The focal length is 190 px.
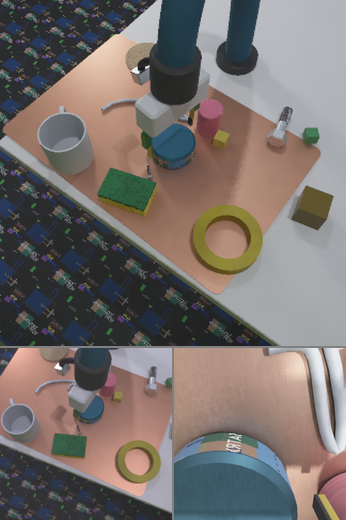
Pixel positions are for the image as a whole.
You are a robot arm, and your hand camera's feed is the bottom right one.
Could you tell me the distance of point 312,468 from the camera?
0.136m

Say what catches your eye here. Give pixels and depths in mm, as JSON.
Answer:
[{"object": "can", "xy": [224, 482], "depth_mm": 95}]

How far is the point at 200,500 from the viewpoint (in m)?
0.098

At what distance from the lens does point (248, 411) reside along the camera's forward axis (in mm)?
119

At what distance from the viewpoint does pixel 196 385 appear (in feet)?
0.365

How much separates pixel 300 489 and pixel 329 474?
0.076 ft

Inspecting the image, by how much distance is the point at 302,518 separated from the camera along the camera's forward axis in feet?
0.497

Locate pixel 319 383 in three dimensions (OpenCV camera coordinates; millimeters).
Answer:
(33, -28, 109)

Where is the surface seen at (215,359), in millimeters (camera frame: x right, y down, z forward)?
(-26, -43, 107)

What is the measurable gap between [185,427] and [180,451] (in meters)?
0.016

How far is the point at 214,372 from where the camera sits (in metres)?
0.109

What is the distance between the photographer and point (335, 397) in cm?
11.4

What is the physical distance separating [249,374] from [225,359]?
16mm

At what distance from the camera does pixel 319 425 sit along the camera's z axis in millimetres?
120

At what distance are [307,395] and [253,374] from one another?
0.034 m
